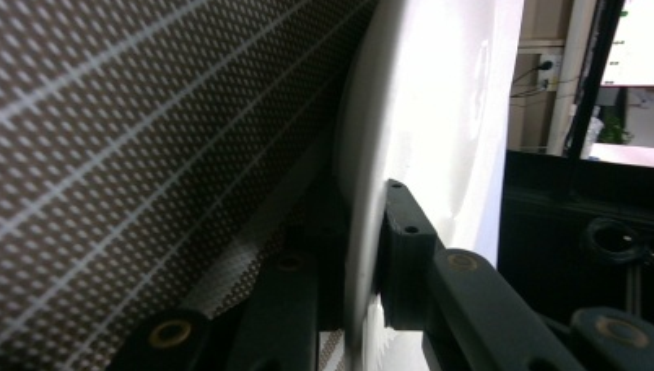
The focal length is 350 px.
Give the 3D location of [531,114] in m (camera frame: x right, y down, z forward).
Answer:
(1.001, -0.348, 1.724)

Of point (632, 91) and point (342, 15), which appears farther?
point (632, 91)

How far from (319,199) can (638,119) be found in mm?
3267

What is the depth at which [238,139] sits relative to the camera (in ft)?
0.284

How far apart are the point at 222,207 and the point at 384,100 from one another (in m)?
0.046

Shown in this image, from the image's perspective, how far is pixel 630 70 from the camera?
6.957 feet

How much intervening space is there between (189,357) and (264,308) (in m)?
0.013

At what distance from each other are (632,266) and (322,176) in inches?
58.85

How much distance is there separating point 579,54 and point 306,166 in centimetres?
180.9

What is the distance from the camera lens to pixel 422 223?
0.251ft

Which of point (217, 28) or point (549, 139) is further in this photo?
point (549, 139)

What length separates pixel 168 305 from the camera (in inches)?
3.09

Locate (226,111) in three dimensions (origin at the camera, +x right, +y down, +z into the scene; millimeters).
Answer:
(-23, -17, 82)

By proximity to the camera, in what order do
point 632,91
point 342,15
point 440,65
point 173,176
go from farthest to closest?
1. point 632,91
2. point 440,65
3. point 342,15
4. point 173,176

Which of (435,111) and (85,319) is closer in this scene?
(85,319)

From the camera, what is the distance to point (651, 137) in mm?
2437

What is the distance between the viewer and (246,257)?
95mm

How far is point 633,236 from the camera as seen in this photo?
1137 millimetres

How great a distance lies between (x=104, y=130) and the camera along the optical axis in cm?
6.0

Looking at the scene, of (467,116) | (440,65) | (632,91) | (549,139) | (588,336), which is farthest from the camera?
(632,91)

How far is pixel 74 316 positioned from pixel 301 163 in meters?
0.057

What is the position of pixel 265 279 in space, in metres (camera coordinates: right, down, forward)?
(-0.011, 0.017, 0.066)

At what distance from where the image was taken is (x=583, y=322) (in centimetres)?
5.4
